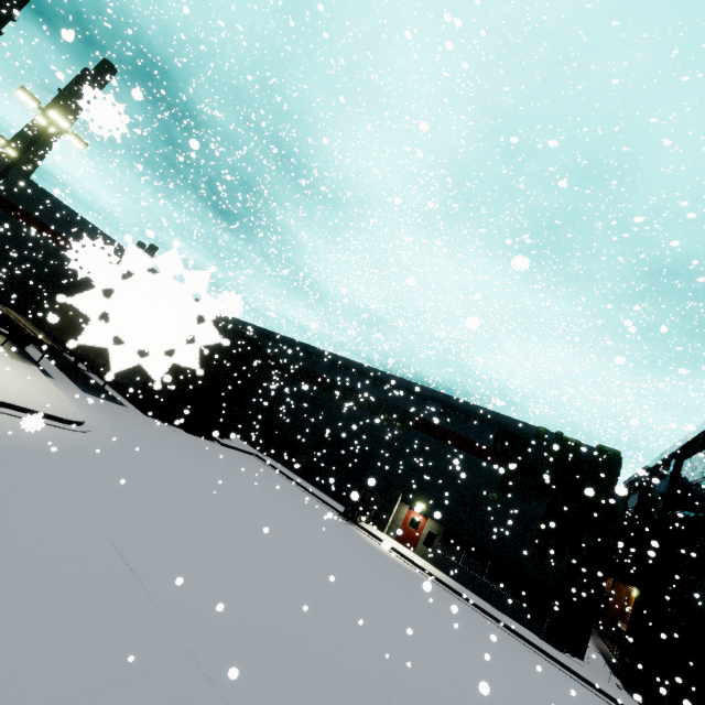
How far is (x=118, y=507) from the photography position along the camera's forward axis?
9.55m

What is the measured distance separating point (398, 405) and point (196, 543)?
20239 millimetres

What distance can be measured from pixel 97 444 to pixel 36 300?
92.2 ft

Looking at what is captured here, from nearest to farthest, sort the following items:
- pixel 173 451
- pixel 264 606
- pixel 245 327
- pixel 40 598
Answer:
pixel 40 598
pixel 264 606
pixel 173 451
pixel 245 327

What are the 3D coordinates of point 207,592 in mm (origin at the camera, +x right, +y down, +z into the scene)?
(-3270, 5408, 7957)

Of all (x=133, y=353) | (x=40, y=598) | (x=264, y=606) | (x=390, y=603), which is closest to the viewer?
(x=133, y=353)

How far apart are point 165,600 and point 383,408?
22.9 m

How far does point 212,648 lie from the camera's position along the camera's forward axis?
6402 mm

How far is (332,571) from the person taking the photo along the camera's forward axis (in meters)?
13.2

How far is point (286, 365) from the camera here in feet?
117

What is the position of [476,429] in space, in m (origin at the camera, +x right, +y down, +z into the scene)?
(8.81, 5.44, 25.05)

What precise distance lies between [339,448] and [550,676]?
1811cm

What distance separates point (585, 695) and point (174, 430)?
24.5 m

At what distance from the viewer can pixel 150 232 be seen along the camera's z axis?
7.56m

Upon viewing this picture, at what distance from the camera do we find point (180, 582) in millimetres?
7023

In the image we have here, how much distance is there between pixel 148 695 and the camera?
16.2 ft

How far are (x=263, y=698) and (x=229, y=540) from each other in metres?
5.79

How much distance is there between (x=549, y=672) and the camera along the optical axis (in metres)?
15.0

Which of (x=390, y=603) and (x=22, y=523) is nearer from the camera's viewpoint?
(x=22, y=523)

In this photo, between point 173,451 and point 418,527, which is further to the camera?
point 418,527

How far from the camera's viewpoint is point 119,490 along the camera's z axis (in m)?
10.5

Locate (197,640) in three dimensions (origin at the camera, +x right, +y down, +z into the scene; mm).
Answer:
(-2809, 5229, 6398)

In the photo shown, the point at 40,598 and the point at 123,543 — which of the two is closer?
the point at 40,598
